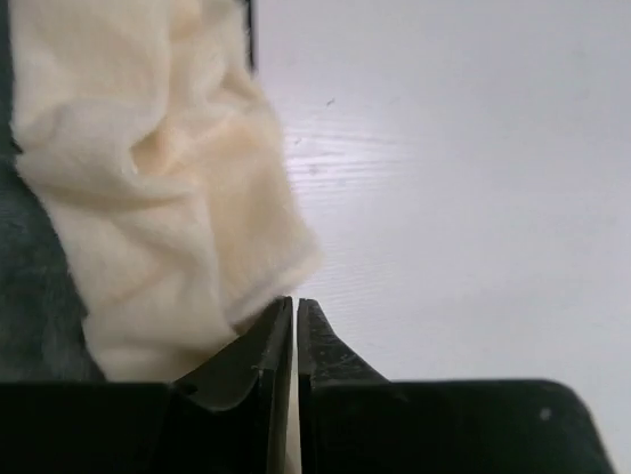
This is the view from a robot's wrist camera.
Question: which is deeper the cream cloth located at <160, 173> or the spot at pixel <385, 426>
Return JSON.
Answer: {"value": "cream cloth located at <160, 173>"}

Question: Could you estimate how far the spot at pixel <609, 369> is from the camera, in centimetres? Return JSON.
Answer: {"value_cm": 39.3}

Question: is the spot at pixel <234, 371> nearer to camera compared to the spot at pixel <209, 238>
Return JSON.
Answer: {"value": true}

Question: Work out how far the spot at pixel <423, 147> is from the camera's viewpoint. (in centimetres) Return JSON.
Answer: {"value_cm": 31.8}

